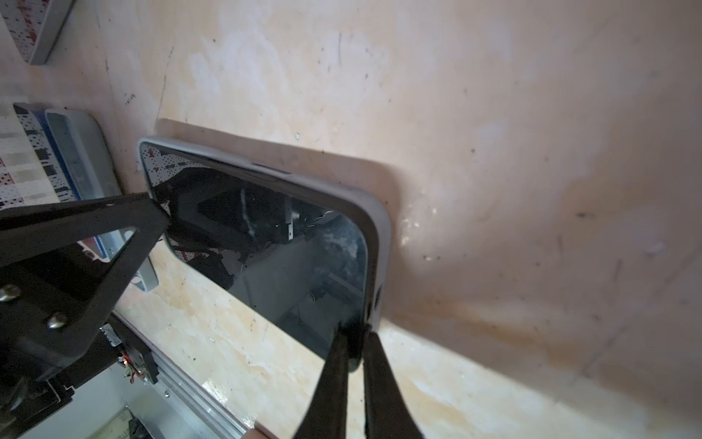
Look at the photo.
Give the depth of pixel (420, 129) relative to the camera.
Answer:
about 0.072 meters
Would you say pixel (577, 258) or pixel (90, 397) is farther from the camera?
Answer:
pixel (90, 397)
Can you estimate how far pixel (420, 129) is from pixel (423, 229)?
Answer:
about 0.030 meters
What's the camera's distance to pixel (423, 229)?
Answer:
about 0.082 meters
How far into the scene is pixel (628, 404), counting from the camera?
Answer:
about 0.070 meters
